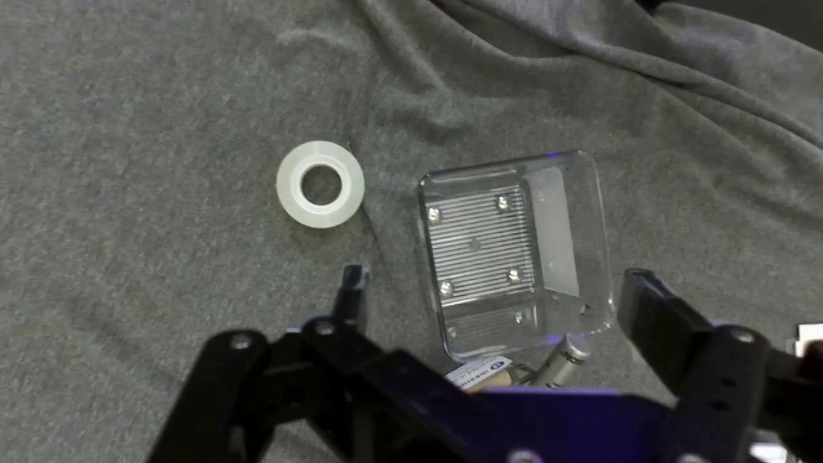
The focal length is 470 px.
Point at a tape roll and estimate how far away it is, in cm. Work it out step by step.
Pixel: (318, 153)
Opposite edges: (276, 184), (364, 184)
Apparent span = 364 - 276 = 88 px
Physical span: about 5.3 cm
Distance = focal length * physical span / apparent span = 470 * 5.3 / 88 = 28.3 cm
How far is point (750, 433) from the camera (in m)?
0.08
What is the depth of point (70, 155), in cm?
28.1
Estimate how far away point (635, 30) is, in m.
0.34
